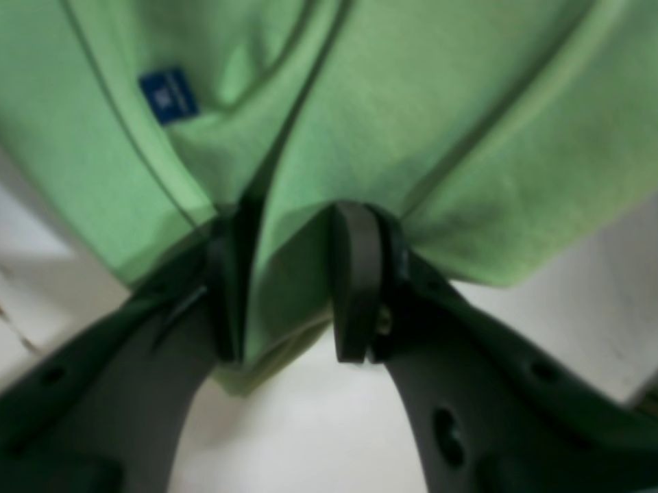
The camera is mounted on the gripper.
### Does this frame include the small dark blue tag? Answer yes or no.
Yes

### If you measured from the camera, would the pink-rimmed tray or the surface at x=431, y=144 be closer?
Not in the image

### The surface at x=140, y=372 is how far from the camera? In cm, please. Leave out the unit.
6.5

